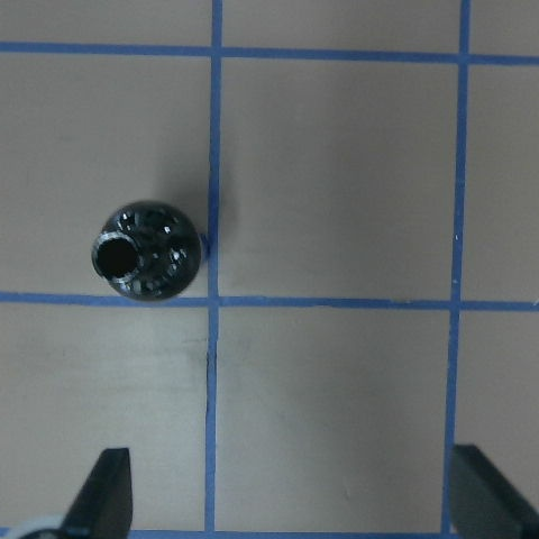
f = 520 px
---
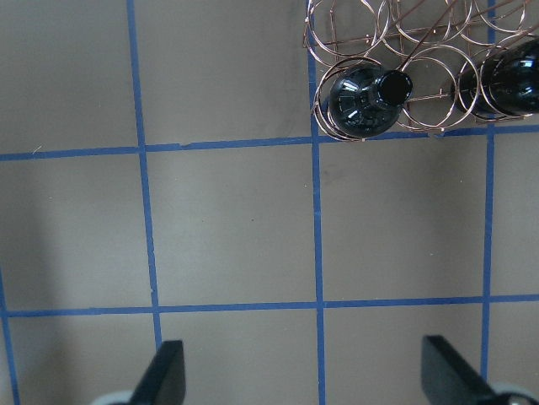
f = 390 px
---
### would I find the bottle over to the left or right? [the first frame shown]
left

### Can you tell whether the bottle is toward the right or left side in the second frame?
right

